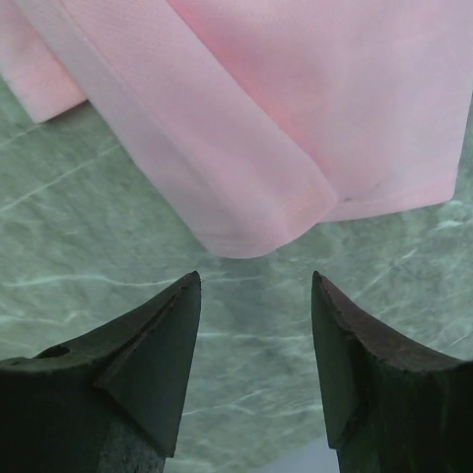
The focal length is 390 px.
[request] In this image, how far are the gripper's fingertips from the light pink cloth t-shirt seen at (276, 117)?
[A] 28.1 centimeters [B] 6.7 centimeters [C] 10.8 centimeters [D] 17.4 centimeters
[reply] B
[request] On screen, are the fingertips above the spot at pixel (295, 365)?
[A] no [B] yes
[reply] B
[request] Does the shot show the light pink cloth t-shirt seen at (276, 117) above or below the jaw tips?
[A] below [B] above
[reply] B
